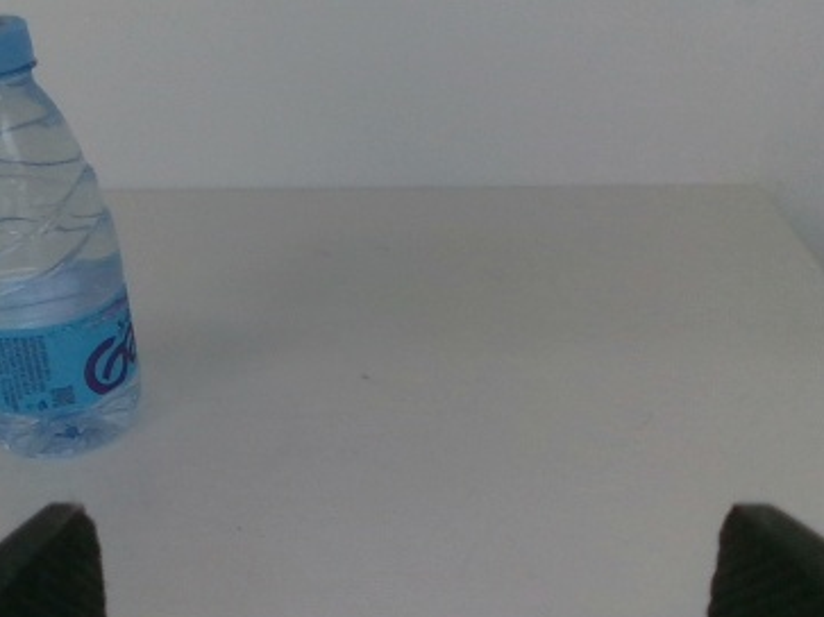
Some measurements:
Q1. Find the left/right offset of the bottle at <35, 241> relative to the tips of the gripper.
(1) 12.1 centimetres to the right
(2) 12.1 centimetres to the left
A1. 2

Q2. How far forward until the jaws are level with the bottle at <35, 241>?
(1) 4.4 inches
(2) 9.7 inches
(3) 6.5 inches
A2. 2

